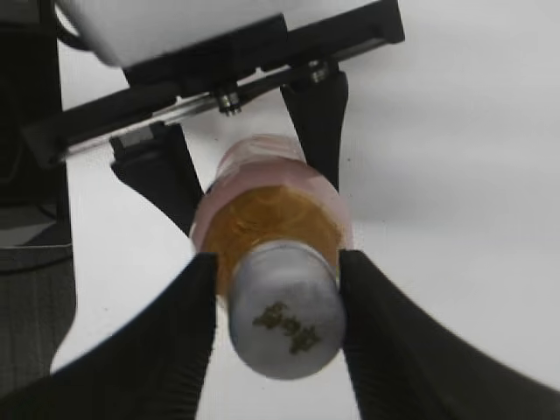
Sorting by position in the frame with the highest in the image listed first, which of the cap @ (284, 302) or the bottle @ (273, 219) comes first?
the bottle
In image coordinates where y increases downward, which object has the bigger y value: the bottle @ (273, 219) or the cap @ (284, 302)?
the cap
